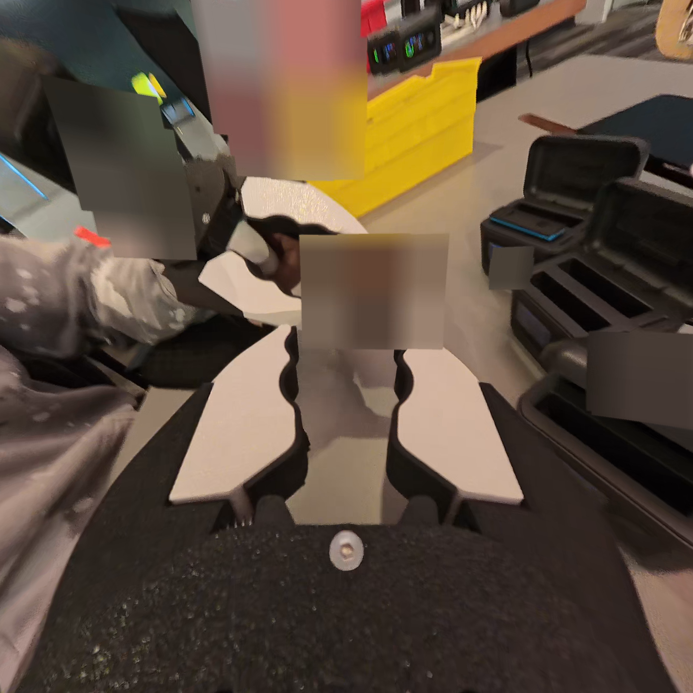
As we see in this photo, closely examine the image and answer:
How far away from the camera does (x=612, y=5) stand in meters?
2.72

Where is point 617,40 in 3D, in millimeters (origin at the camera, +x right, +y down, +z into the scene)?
(2099, -2370, 2253)

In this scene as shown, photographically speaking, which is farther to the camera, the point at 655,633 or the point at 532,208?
the point at 532,208

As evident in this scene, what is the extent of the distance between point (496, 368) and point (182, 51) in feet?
4.46

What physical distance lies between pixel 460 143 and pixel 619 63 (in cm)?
28.8

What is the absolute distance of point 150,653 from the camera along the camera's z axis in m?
0.04

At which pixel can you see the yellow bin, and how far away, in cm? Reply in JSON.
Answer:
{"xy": [419, 131], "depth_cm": 38.8}

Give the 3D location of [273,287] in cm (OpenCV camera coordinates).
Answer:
(-4.2, -3.4, 16.5)

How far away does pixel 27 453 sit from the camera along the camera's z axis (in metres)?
0.27

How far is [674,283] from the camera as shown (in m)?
0.15

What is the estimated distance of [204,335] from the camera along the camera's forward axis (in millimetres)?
350

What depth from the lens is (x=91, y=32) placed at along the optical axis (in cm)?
184.2

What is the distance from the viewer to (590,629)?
4.1 cm

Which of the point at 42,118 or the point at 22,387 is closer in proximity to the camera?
the point at 42,118

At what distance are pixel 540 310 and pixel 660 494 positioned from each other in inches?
3.85

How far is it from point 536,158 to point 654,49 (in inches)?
122.62

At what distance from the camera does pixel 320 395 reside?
255 millimetres

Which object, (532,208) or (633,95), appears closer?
(532,208)
